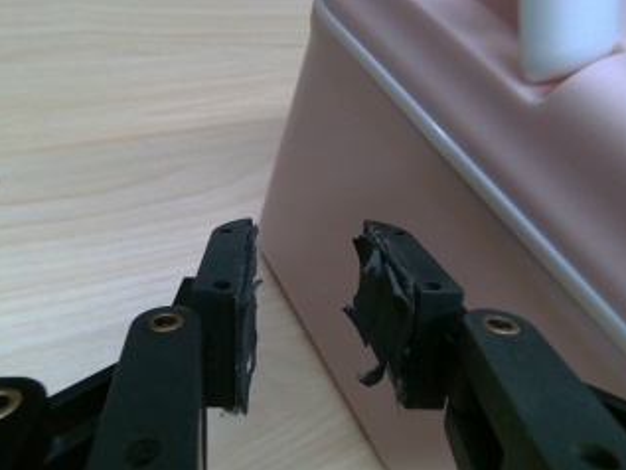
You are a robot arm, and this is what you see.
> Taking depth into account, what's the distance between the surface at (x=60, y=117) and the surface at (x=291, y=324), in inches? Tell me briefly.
Approximately 7.1 inches.
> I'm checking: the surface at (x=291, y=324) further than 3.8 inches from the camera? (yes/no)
Yes
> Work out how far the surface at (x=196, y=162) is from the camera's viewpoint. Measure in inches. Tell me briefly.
The depth is 9.8 inches.
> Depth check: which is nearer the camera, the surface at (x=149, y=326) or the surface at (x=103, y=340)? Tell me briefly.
The surface at (x=149, y=326) is nearer.
